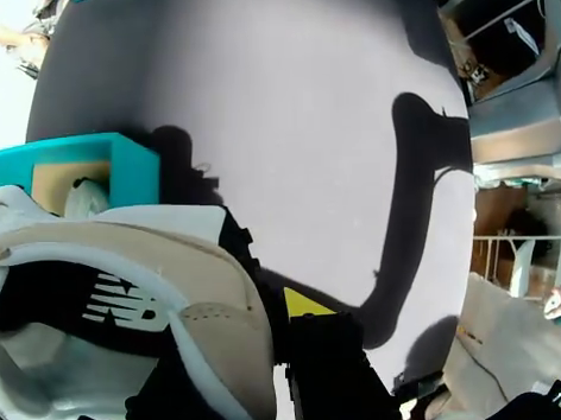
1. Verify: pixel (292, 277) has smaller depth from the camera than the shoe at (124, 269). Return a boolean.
false
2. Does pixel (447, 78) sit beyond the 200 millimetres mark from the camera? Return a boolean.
true
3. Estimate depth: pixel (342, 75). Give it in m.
I'd estimate 0.390 metres.
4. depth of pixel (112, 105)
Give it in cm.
Around 32.9 centimetres.
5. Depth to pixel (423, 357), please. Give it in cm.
45.8 centimetres from the camera.
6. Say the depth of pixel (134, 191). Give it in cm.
Roughly 26.5 centimetres from the viewpoint.
